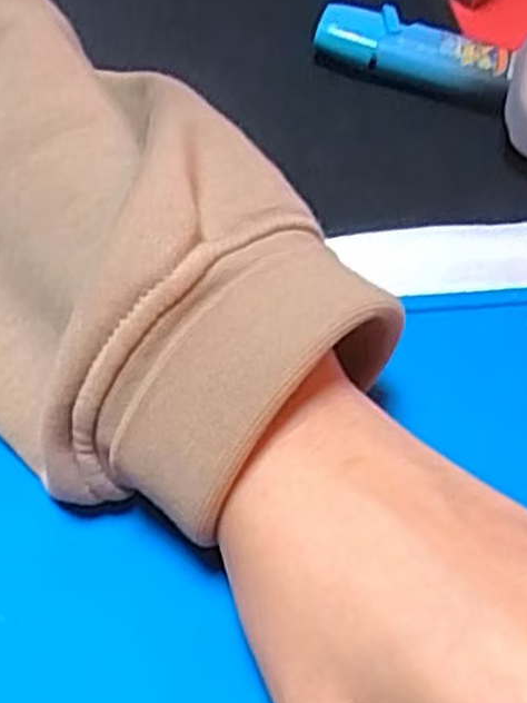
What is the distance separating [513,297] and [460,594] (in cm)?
12.9

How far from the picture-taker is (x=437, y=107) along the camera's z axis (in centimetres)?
31.9

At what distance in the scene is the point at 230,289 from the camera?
198 millimetres

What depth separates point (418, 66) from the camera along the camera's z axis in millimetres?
318

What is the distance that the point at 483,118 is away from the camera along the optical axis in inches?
12.32

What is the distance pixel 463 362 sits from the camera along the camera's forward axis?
0.855 feet

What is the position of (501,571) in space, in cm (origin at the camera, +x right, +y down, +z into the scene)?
(4.6, 4.3, 17.1)

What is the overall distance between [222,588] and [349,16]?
21.2cm

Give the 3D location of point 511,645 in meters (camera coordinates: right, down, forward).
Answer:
(0.044, 0.053, 0.157)

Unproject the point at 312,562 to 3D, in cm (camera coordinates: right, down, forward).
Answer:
(1.0, 4.4, 18.0)

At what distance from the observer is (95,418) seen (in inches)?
7.73

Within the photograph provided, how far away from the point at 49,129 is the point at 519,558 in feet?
0.486

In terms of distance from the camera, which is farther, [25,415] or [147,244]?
[25,415]

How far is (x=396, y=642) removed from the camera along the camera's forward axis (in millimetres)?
165

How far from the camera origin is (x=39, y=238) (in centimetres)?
21.6

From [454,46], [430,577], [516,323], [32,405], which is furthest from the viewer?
[454,46]

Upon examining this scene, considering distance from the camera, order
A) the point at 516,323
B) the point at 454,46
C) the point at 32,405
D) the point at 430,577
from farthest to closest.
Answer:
1. the point at 454,46
2. the point at 516,323
3. the point at 32,405
4. the point at 430,577

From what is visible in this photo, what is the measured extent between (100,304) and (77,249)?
2.6 cm

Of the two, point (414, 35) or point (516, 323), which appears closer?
point (516, 323)

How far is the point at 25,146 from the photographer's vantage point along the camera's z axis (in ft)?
0.713

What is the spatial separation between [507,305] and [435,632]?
13.3cm

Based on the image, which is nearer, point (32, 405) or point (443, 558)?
point (443, 558)
